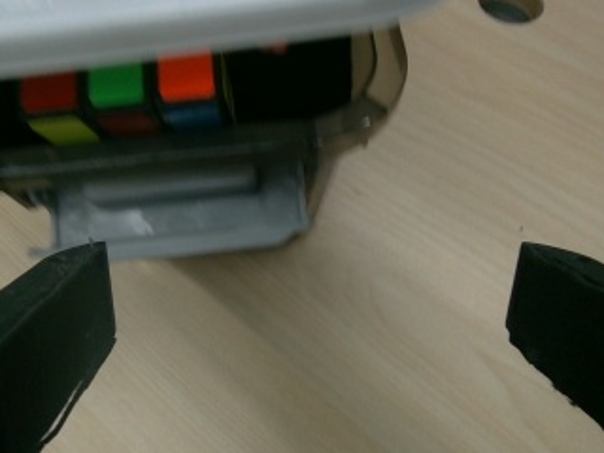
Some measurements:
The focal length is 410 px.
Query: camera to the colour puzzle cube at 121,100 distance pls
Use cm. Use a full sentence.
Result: Looking through the camera, the colour puzzle cube at 121,100 is about 13.5 cm away.
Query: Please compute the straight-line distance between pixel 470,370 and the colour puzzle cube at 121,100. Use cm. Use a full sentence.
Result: The actual distance between pixel 470,370 and the colour puzzle cube at 121,100 is close to 21.1 cm.
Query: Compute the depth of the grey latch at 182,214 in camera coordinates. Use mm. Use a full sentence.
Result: The grey latch at 182,214 appears at a camera distance of 176 mm.
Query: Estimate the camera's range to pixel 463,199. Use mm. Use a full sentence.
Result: The camera is separated from pixel 463,199 by 264 mm.
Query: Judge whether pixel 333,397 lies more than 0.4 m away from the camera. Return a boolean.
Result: false
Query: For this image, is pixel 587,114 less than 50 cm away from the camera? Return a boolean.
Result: true
